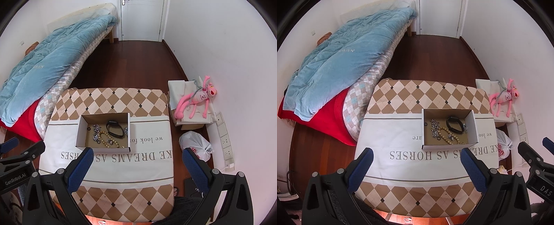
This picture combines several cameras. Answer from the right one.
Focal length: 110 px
how far behind point [348, 106], depth-wise, is point [504, 127], in inches? Looks like 14.1in.
how far behind point [421, 170], depth-wise, is point [336, 143], in inches? Looks like 18.6in.
how far behind point [411, 203], depth-wise, is point [490, 91], in inches? Looks like 20.1in.
Depth reading at point [465, 103], in inches? Approximately 17.0in.
